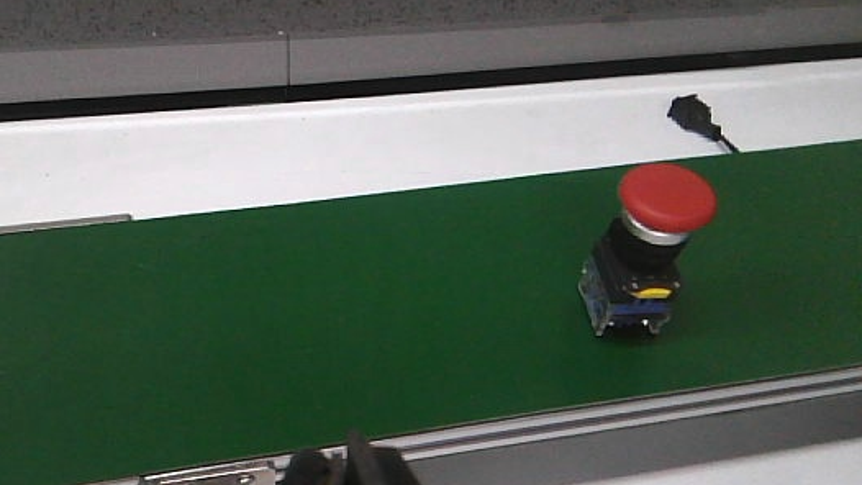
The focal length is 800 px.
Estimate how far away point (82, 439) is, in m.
0.331
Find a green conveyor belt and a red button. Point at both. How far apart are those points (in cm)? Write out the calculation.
Green conveyor belt: at (184, 341), depth ~ 36.6 cm
Red button: at (664, 197), depth ~ 32.2 cm
Difference across the image ~ 20.9 cm
Depth difference = 36.6 - 32.2 = 4.4 cm
Distance = sqrt(difference across the image**2 + depth difference**2) = sqrt(20.9**2 + 4.4**2) = 21.4 cm
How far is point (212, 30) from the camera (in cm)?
54.2
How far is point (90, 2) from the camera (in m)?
0.511
